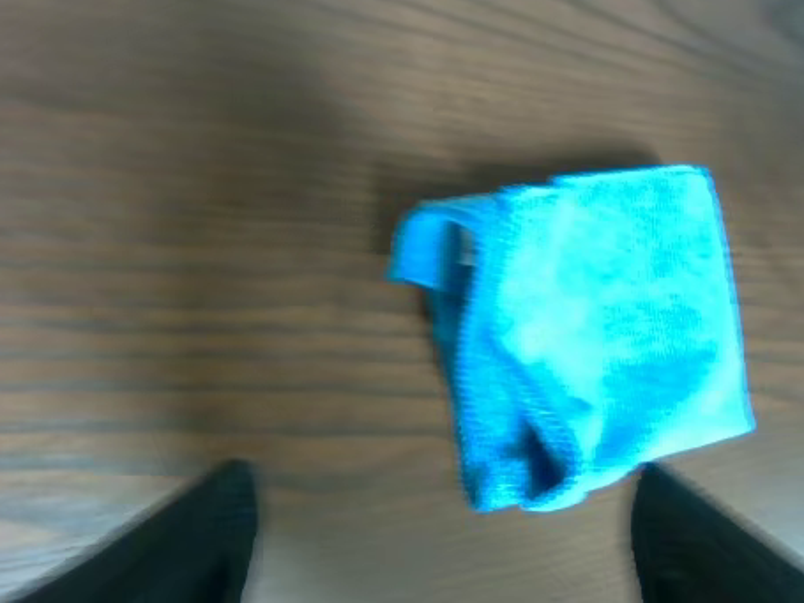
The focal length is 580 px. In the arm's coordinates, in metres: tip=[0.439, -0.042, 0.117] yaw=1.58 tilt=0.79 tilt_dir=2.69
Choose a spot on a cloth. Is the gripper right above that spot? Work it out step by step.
Cloth: pixel (571, 269)
Where the gripper would land: (290, 450)
Offset right in the image ≈ 0.098 m
Offset up in the image ≈ 0.071 m
Image right, in the arm's axes = (cos(yaw), sin(yaw)) = (cos(1.58), sin(1.58)) = (-0.009, 1.000)
Image up, in the arm's axes = (-sin(yaw), cos(yaw)) = (-1.000, -0.009)
Move = offset right × image right + offset up × image up = 0.098 × (-0.009, 1.000) + 0.071 × (-1.000, -0.009) = (-0.072, 0.097) m
New position = tip + move = (0.439, -0.042) + (-0.072, 0.097) = (0.367, 0.055) m
Distance to move = √((-0.072)² + 0.097²) = 0.121 m
Lined up (within 0.02 m)? 0.121 ≥ 0.02, so no
